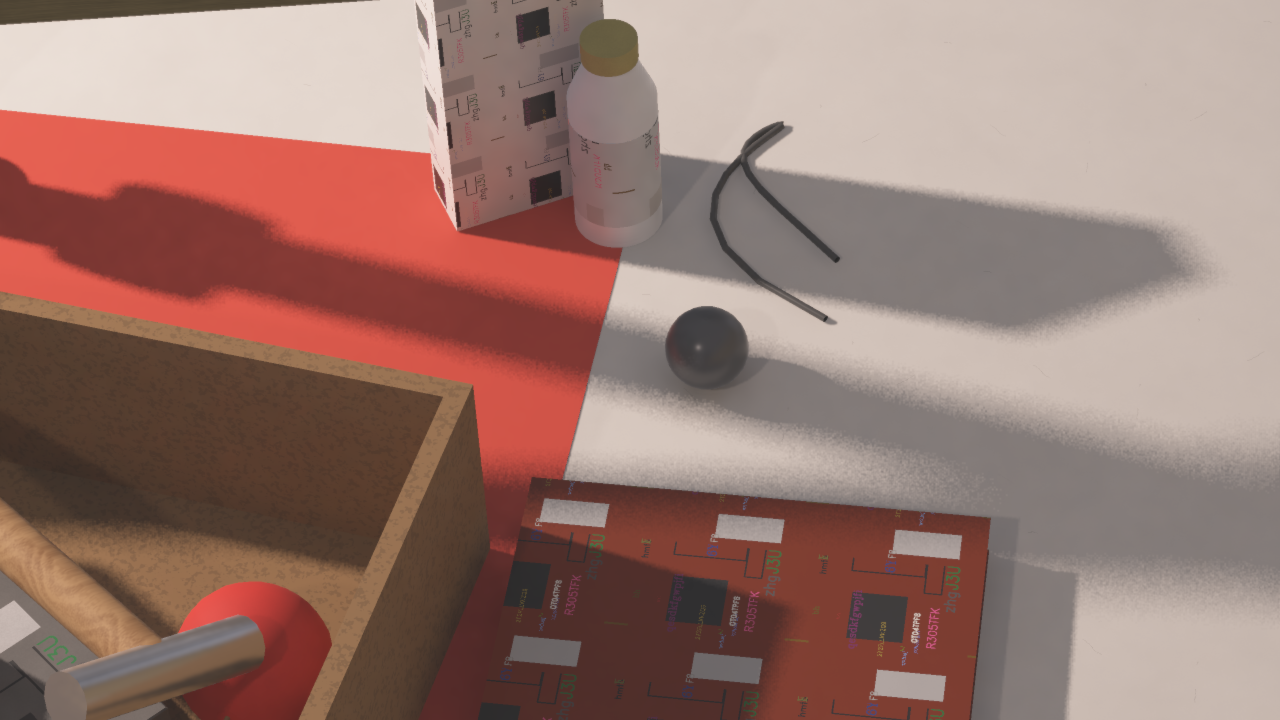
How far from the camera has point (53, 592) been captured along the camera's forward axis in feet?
5.283

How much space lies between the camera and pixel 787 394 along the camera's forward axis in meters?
1.837

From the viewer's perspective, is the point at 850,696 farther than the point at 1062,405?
No

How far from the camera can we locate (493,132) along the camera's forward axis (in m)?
1.884

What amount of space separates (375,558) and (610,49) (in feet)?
1.127

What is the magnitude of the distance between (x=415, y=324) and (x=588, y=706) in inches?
11.41

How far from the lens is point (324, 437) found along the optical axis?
1730mm

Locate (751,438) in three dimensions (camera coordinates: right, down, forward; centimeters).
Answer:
(5.6, 4.0, 181.8)

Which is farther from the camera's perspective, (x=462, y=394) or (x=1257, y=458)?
(x=1257, y=458)

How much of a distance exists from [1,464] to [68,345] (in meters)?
0.113

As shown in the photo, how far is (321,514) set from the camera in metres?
1.775

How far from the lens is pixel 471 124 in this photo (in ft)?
6.149

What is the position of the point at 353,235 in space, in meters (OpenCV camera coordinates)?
(-0.154, -0.067, 1.927)

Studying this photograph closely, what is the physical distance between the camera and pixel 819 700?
167.1cm

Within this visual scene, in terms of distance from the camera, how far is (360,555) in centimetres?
177.0

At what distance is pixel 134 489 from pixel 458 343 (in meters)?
0.187
